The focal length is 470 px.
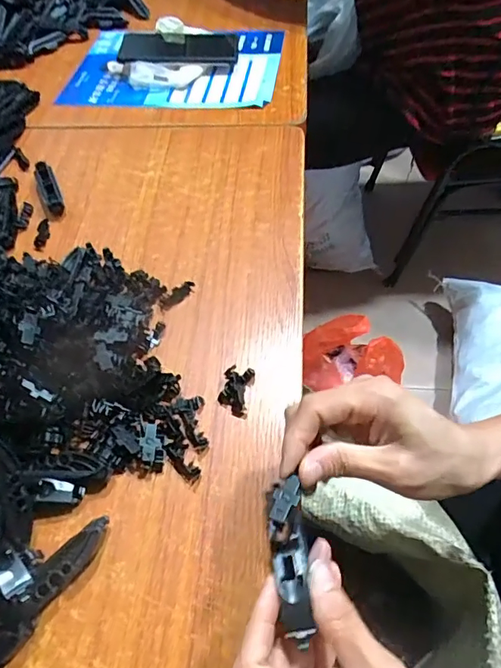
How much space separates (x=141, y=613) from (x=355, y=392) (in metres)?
0.190

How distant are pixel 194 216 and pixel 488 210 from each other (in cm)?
78.0

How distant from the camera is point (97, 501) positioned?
0.327m

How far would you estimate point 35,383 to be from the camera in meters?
0.335

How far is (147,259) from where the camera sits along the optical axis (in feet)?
1.474

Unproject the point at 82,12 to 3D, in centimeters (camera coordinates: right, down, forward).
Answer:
(-26.0, -49.8, 72.7)

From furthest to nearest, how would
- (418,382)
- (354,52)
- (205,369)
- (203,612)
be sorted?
(418,382), (354,52), (205,369), (203,612)

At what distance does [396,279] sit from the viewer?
3.776 ft

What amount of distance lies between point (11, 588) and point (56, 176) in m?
0.417

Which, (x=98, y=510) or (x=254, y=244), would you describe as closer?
(x=98, y=510)

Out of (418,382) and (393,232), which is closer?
(418,382)

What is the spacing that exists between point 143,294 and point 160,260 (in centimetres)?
4.7

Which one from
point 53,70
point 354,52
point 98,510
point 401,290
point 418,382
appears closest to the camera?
point 98,510

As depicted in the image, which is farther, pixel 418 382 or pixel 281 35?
pixel 418 382

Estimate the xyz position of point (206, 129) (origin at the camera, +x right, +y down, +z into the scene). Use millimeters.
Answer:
(-53, -247, 565)

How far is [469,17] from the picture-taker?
0.668 m

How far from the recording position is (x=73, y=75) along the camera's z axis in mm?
655

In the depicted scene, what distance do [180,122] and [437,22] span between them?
42.4cm

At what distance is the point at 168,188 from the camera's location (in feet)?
1.660

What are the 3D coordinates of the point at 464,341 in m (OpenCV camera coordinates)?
(0.422, 0.016, 0.926)

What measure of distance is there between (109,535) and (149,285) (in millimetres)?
209

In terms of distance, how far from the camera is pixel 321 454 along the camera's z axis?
0.249 metres

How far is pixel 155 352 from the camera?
1.281 ft
